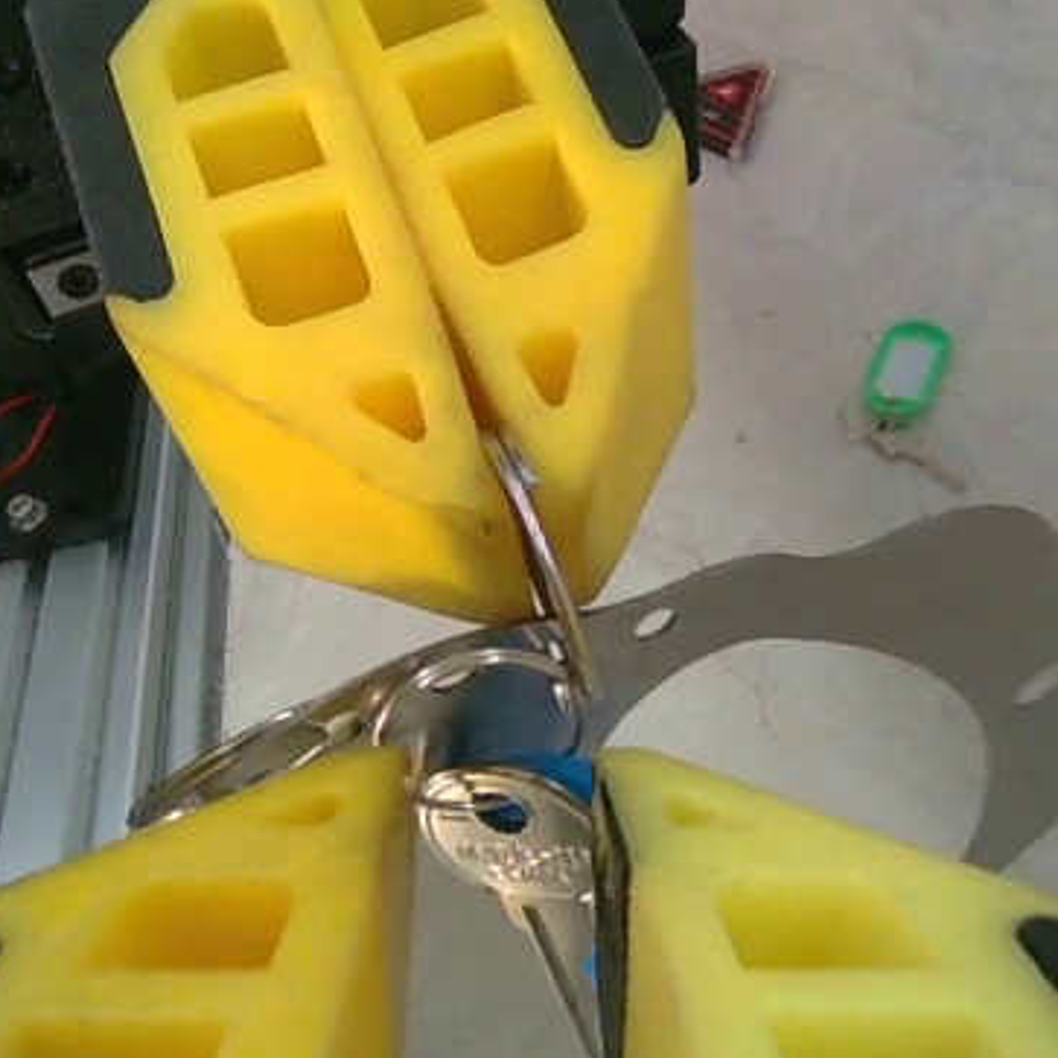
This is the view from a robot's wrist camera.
Is the grey metal plate @ [966, 636] closest to the left or right edge of the photo? -> Right
Mirror the photo across its vertical centre line. From the blue key @ [572, 776], which way is the green key @ [904, 374] now, left or right? -> Left
I want a half-size crop that excludes the green key @ [904, 374]. Which half do I discard, left or right? -> Right
If you swept your gaze across the photo from one side edge to the other, which edge, left or right, should you start from to reach the grey metal plate @ [966, 636] as early as possible? -> Right
